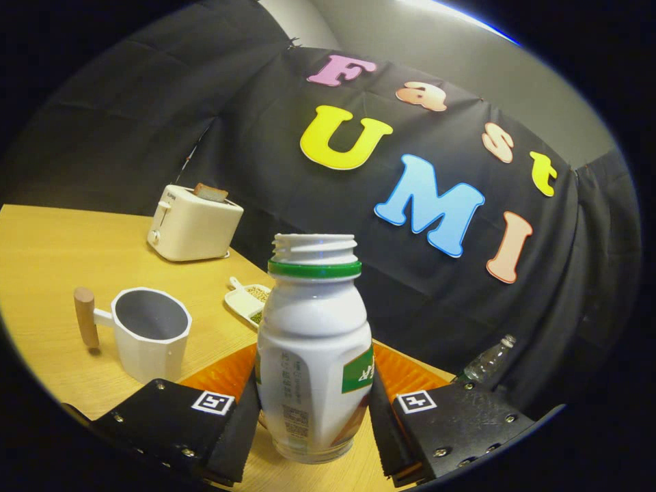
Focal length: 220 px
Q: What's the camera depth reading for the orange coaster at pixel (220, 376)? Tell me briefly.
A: About 3.2 inches.
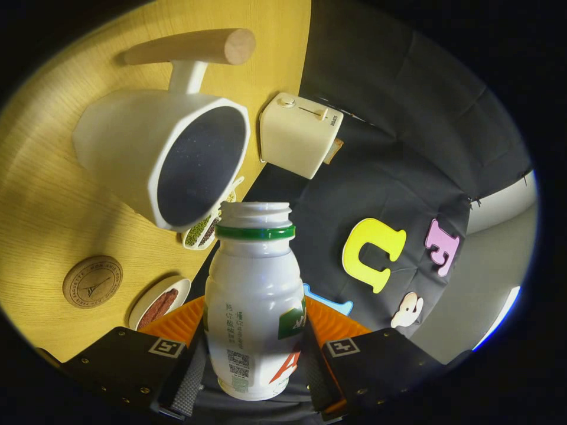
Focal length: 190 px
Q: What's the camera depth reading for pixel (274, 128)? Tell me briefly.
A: About 14.1 inches.
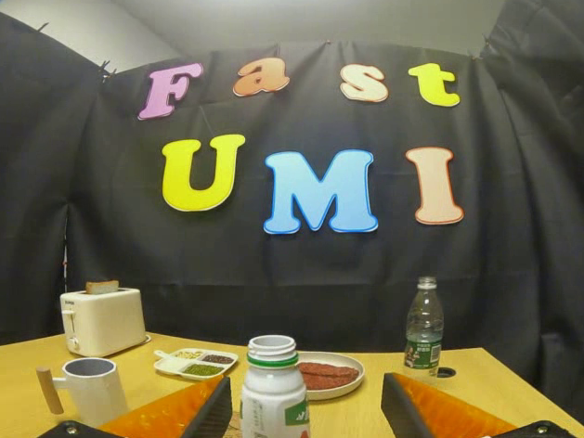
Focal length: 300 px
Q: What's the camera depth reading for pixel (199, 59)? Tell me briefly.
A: About 45.3 inches.
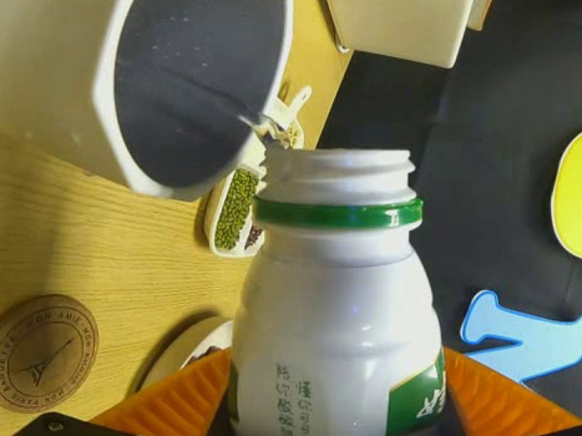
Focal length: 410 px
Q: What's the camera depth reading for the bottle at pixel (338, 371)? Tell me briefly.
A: About 3.2 inches.
